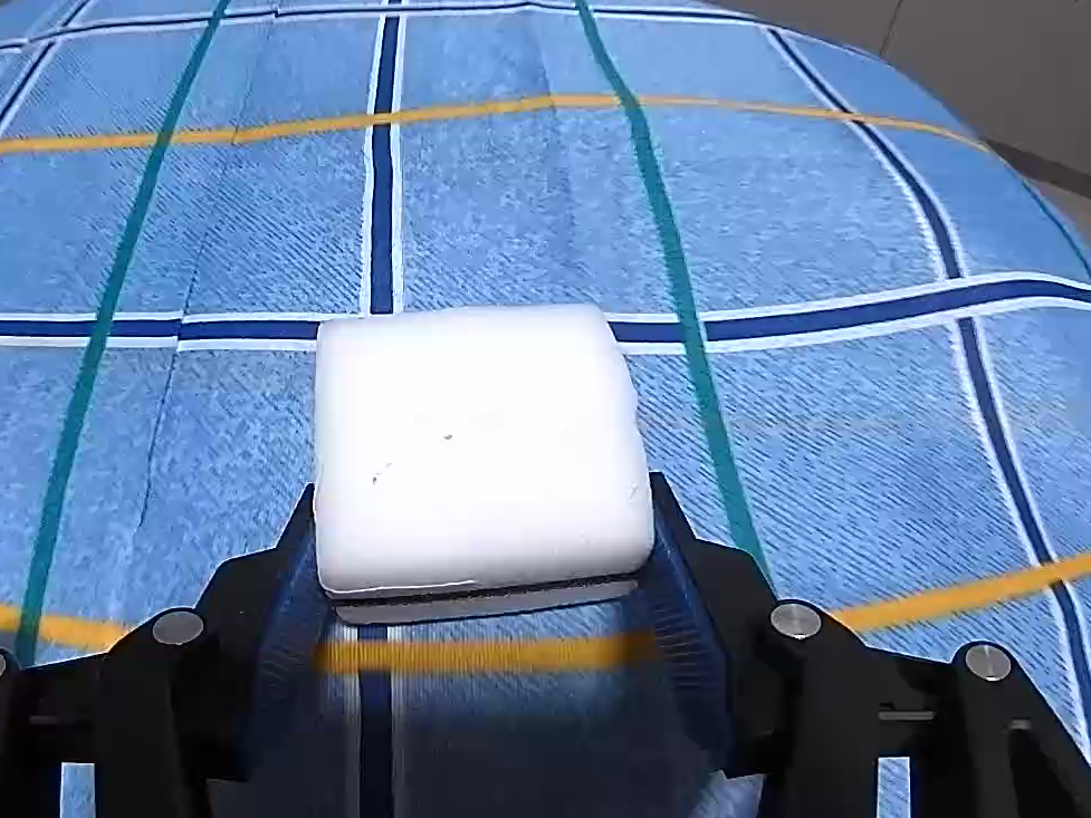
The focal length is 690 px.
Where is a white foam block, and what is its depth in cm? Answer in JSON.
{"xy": [476, 443], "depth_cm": 11.2}
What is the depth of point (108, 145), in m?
0.20
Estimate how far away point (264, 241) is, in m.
0.18
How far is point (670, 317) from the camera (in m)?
0.17
